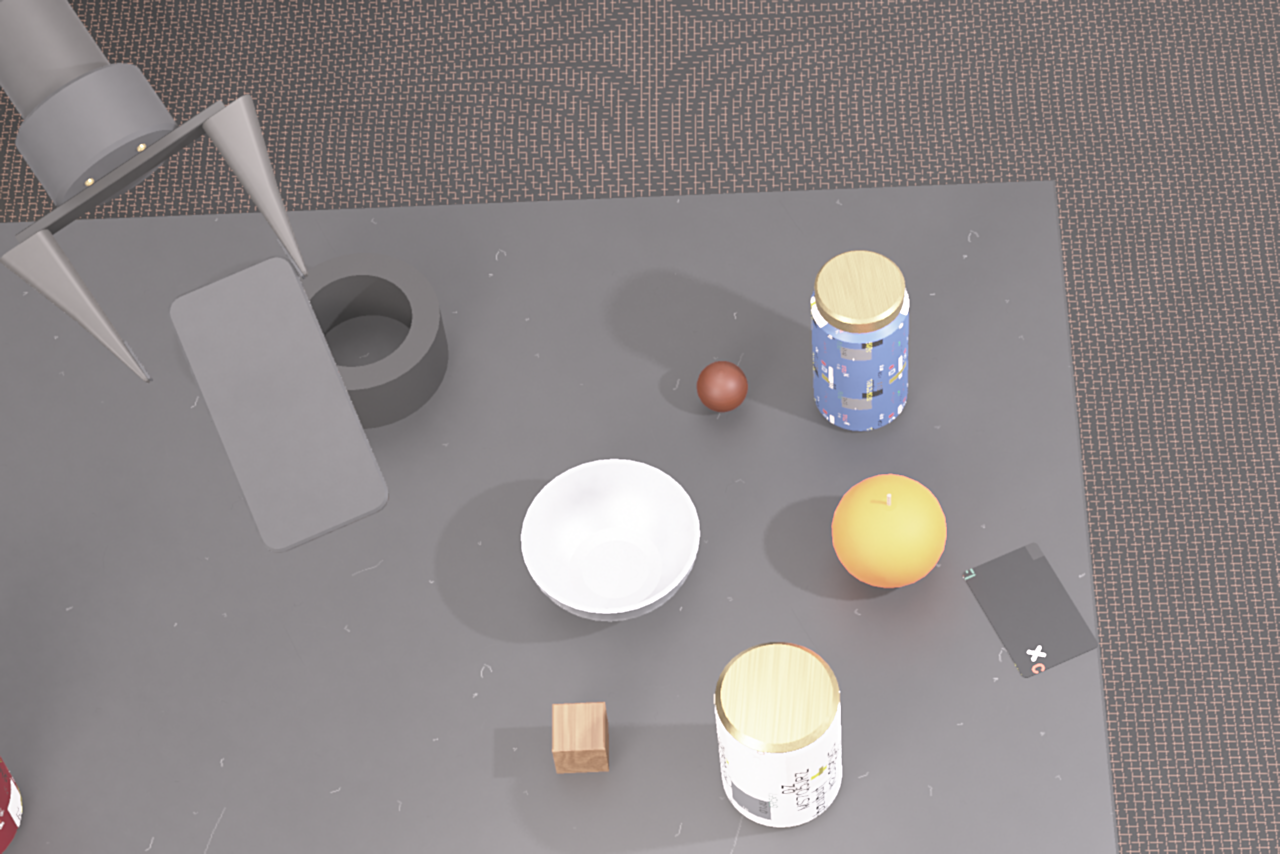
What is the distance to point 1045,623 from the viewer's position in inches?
73.24

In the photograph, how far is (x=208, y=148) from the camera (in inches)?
129.60

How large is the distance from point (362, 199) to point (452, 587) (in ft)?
4.56

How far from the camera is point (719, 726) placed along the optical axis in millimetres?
1732

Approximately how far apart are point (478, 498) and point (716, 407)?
0.17 m

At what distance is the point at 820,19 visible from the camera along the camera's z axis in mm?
3333

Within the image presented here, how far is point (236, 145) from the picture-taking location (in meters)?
1.60

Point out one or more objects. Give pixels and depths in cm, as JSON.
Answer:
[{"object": "block", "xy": [580, 737], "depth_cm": 180.3}, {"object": "card", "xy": [1030, 610], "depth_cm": 186.6}]

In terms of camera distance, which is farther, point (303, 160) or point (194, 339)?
point (303, 160)

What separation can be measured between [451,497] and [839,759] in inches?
13.27

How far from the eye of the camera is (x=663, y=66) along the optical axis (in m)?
3.31

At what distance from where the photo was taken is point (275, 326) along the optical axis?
5.220 ft

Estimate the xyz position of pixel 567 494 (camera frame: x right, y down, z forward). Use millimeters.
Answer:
(-47, 44, 1901)

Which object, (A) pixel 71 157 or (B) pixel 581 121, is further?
(B) pixel 581 121

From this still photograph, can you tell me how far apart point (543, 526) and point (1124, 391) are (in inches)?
50.13

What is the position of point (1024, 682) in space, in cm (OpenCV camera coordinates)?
(24.3, 16.1, 183.9)

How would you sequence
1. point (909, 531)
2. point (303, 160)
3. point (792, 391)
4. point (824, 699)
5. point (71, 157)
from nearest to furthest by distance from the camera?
point (71, 157) < point (824, 699) < point (909, 531) < point (792, 391) < point (303, 160)

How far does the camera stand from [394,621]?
1895mm
